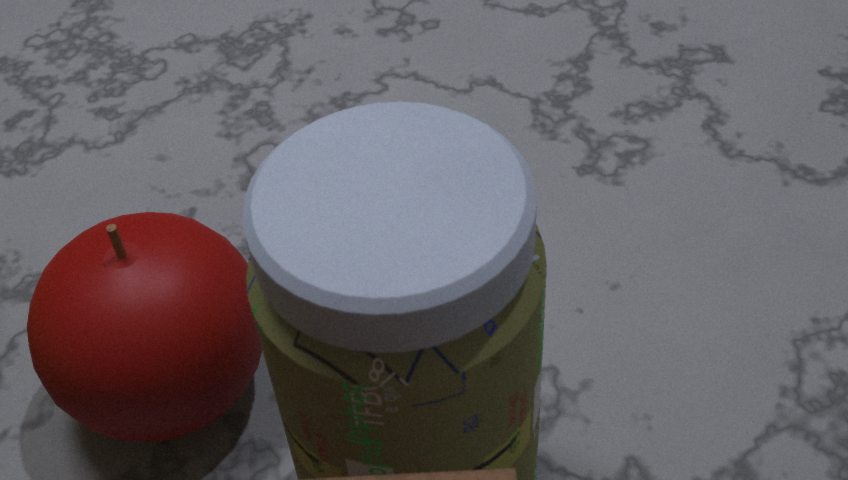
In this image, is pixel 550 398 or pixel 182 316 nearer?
pixel 182 316

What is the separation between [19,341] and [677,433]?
0.642ft

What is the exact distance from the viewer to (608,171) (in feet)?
1.180

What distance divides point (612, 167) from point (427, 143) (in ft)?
0.545

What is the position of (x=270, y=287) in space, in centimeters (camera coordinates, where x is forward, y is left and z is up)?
(19.3, 2.8, -0.9)

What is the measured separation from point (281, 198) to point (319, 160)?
1.2 centimetres

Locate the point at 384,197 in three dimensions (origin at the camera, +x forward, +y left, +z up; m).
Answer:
(0.198, 0.007, 0.008)

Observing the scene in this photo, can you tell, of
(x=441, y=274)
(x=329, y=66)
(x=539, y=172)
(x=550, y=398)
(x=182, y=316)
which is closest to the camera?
(x=441, y=274)

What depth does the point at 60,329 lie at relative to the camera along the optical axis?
262mm

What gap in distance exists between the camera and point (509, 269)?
7.47 inches

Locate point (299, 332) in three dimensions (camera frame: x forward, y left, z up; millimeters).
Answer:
(199, 23, -17)

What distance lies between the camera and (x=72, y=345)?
26.0cm

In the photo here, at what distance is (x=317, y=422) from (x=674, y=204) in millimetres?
177

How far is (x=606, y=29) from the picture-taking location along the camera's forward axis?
412 mm

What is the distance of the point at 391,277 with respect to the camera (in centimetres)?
18.5

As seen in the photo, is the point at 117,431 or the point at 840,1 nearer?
the point at 117,431

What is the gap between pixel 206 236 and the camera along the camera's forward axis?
281 mm

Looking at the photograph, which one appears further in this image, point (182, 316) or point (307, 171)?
point (182, 316)

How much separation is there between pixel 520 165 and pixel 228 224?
0.564 ft

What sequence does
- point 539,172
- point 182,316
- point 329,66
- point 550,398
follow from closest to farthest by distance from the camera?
point 182,316 < point 550,398 < point 539,172 < point 329,66

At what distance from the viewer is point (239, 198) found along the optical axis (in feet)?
1.183

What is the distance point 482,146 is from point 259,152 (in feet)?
0.602

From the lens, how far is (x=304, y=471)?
238mm
